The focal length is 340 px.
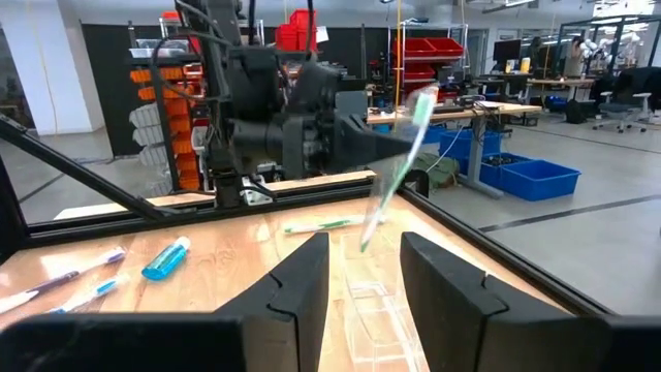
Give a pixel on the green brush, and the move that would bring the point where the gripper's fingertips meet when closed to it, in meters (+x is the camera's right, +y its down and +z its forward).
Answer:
(411, 158), offset (0.071, -0.047, 0.231)

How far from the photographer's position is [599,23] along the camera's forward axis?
4750 mm

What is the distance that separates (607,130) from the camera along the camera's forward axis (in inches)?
199.97

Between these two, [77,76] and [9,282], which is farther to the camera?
[77,76]

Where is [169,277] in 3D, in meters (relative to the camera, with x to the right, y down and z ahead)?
(-0.234, 0.131, 0.479)

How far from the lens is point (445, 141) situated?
3336mm

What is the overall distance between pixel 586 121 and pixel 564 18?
5.369 ft

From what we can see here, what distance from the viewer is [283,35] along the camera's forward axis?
2.117 metres

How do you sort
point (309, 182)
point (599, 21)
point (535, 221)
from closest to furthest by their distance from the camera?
point (309, 182), point (535, 221), point (599, 21)

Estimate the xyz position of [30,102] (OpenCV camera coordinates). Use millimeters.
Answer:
(-3865, -1077, 4226)

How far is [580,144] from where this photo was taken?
14.398ft

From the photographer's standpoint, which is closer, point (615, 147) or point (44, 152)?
point (44, 152)

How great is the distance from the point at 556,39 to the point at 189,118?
5.453m

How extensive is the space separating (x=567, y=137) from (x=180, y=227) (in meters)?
5.476

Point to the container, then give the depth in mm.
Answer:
(377,309), 405 mm

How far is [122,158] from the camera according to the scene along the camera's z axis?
3.791m

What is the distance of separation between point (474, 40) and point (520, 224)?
12.475ft

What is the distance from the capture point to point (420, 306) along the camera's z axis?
0.087 m

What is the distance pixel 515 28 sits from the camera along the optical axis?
5044 mm
